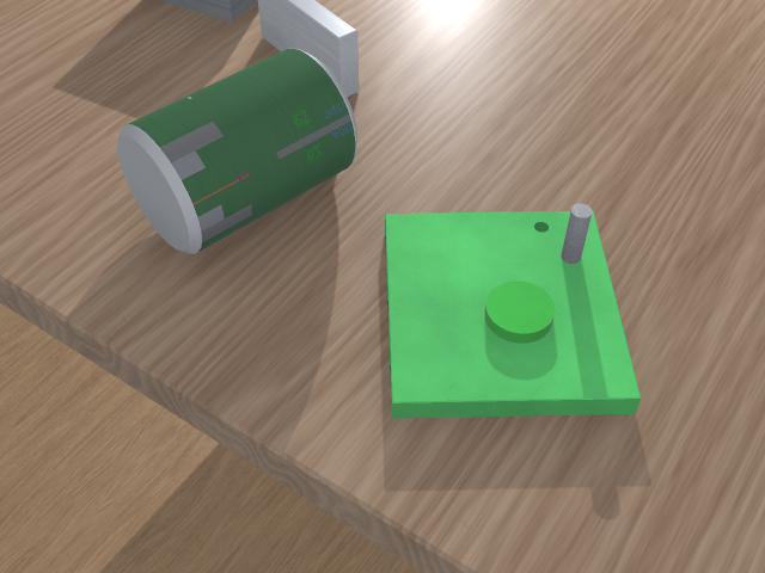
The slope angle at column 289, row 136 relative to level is 55 degrees.
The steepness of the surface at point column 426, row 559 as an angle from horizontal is 90 degrees.
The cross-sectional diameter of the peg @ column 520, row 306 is 1.3in.
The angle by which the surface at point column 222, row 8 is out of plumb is 0 degrees.
